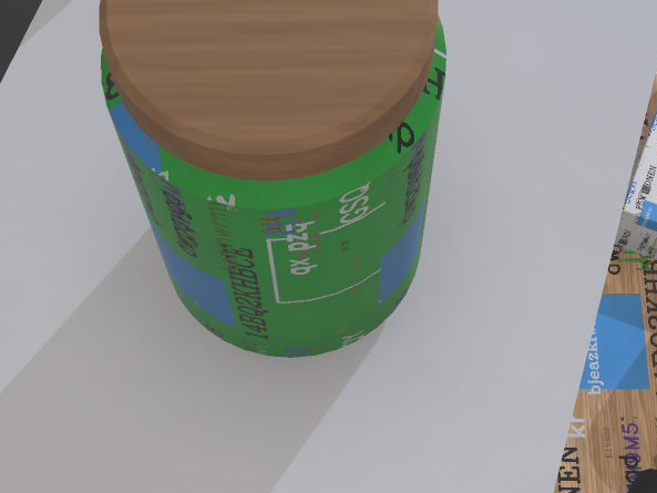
Quick one: depth of the jar @ (279, 146)? Report lengths in metres.
roughly 0.229 metres
How far does the spot at (154, 401) lie from the point of view of this shot? Report lengths in metres.
roughly 0.335 metres
Report the point-to-point distance between the jar @ (279, 146) and the spot at (100, 226). Report lengths in metres.
roughly 0.143 metres
How far into the scene is the spot at (100, 226), counting from the camera? Report lengths in metres.
roughly 0.359 metres
If I'm looking through this camera, how far away is the spot at (79, 4)? Report lengths in metres.
roughly 0.392 metres
